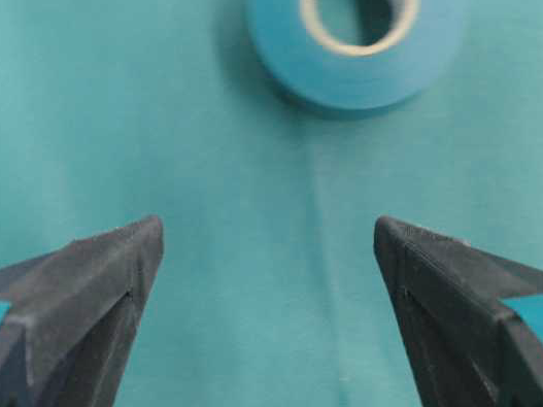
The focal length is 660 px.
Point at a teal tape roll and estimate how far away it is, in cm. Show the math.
Position in the image: (340, 76)
Edge pixels: (252, 38), (460, 38)
Size in pixels = 460 - 252 = 208 px
Actual size ≈ 6.7 cm
Depth = focal length * actual size / size in pixels = 660 * 6.7 / 208 = 21.3 cm
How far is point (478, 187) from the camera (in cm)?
22.6
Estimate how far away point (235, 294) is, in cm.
22.4
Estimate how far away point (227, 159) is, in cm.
22.8
